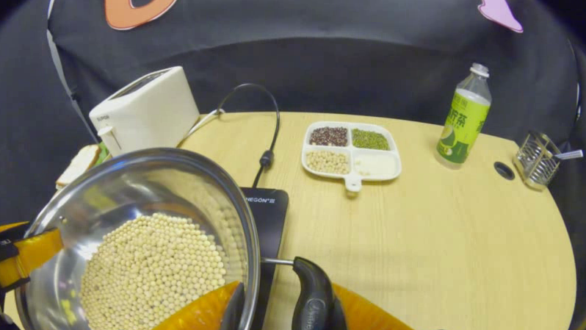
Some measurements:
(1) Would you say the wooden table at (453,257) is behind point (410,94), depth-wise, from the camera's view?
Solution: No.
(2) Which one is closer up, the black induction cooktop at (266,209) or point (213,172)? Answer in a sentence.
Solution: Measured from the camera, the closer of the black induction cooktop at (266,209) and point (213,172) is point (213,172).
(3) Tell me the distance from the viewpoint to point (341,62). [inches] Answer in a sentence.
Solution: Point (341,62) appears at a camera distance of 21 inches.
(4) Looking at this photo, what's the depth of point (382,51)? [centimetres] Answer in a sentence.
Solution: Relative to the camera, point (382,51) sits at a depth of 49 centimetres.
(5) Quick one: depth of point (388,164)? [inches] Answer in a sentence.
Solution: Point (388,164) lies at roughly 14 inches from the camera.
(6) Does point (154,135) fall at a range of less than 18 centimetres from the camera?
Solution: No.
